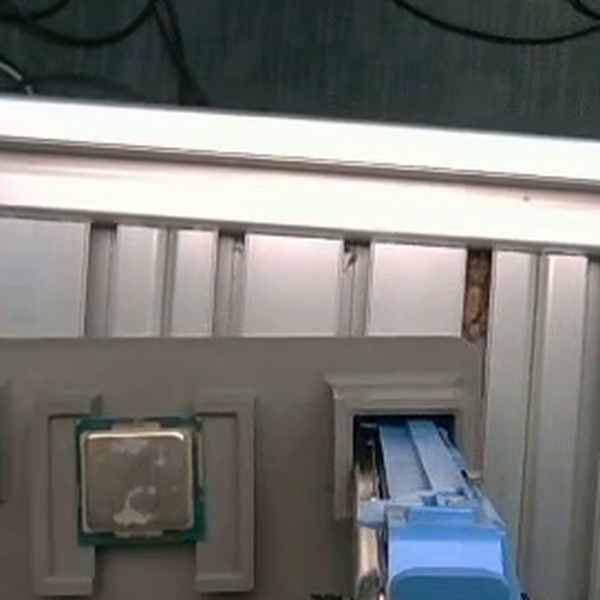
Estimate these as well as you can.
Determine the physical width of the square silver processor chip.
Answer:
3.4 centimeters
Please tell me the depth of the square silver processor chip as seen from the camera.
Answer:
25.7 centimeters
